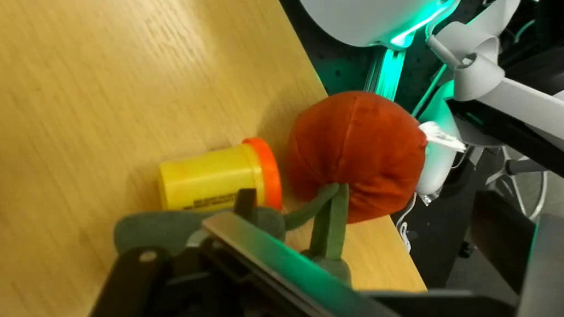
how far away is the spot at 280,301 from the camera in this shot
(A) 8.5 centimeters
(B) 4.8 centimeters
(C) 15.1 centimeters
(A) 8.5 centimeters
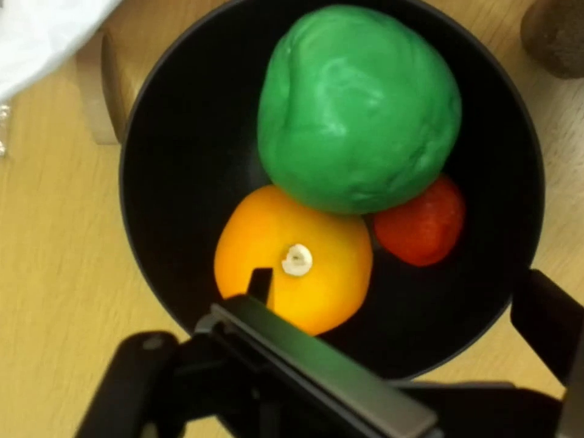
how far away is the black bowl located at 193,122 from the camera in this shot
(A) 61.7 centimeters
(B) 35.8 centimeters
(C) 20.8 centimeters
(C) 20.8 centimeters
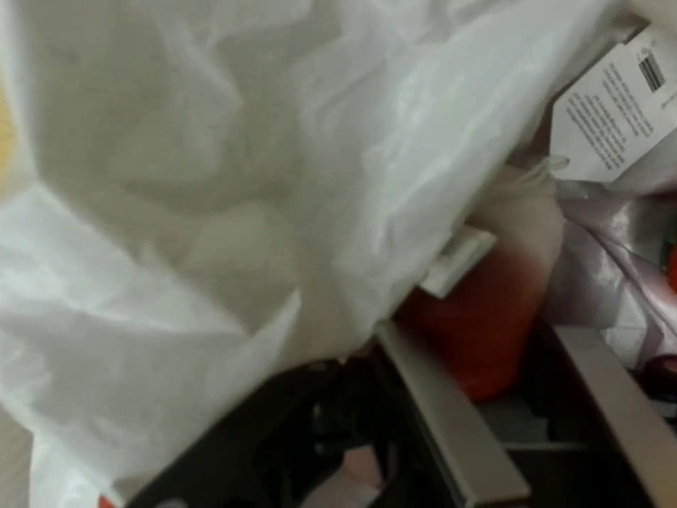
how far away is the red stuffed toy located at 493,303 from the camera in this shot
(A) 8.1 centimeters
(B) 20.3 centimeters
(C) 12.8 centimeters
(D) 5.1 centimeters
(C) 12.8 centimeters
